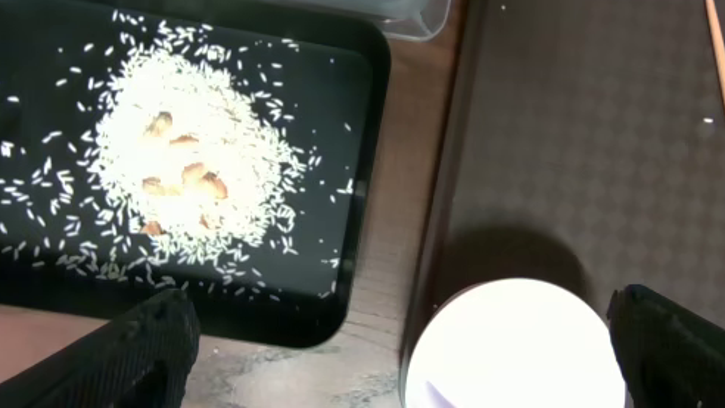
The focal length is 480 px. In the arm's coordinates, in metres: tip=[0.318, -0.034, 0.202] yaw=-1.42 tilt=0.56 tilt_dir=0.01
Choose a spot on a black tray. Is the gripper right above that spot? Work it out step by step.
Black tray: pixel (18, 9)
Where the gripper would land: (367, 229)
Offset right in the image ≈ -0.223 m
Offset up in the image ≈ 0.136 m
Image right, in the arm's axes = (cos(yaw), sin(yaw)) = (cos(-1.42), sin(-1.42)) = (0.150, -0.989)
Image up, in the arm's axes = (-sin(yaw), cos(yaw)) = (0.989, 0.150)
Move = offset right × image right + offset up × image up = -0.223 × (0.150, -0.989) + 0.136 × (0.989, 0.150) = (0.101, 0.241) m
New position = tip + move = (0.318, -0.034) + (0.101, 0.241) = (0.419, 0.207) m
Distance to move = √(0.101² + 0.241²) = 0.261 m
Lined up (within 0.02 m)? 0.261 ≥ 0.02, so no
